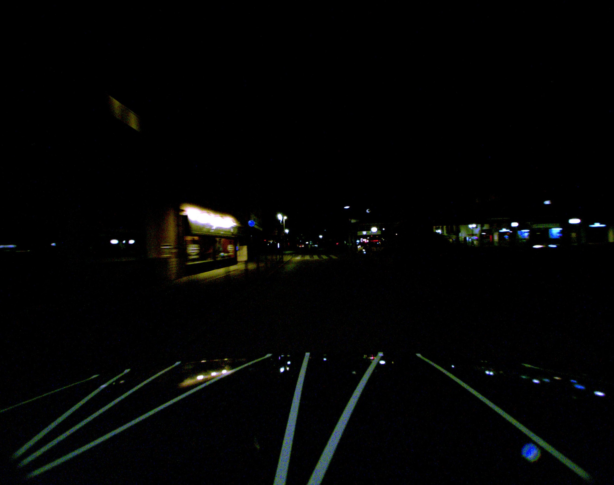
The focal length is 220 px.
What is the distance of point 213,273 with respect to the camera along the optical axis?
1272 cm

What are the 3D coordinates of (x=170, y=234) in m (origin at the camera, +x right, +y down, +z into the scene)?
(-6.12, -0.46, 9.60)

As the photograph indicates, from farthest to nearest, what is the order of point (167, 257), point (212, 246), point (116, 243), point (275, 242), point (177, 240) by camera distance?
point (275, 242), point (212, 246), point (177, 240), point (167, 257), point (116, 243)

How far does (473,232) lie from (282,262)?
44576 mm

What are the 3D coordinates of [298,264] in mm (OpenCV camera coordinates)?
(-749, 1563, 17217)

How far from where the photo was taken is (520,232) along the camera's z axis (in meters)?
38.4

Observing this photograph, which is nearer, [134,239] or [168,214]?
[134,239]

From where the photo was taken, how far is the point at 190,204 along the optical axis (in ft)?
36.0

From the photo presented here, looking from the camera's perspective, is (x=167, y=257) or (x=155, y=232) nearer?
(x=155, y=232)

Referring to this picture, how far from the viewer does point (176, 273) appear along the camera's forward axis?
32.2ft

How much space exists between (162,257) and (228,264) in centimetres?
642

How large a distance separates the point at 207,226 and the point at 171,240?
2.78m

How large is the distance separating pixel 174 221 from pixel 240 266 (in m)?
7.14

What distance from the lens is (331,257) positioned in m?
25.3

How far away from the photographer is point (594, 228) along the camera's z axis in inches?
1338

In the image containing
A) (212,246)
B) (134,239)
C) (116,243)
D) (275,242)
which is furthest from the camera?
(275,242)

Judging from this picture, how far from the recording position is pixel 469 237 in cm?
5161

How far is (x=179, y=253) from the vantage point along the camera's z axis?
10001 millimetres

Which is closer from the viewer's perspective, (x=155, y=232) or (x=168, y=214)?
(x=155, y=232)

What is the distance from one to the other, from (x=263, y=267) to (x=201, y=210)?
18.0 ft

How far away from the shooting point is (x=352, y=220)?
75.5ft

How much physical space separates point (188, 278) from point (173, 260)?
1416 millimetres

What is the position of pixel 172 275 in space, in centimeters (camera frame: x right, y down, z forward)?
(-603, 134, 955)
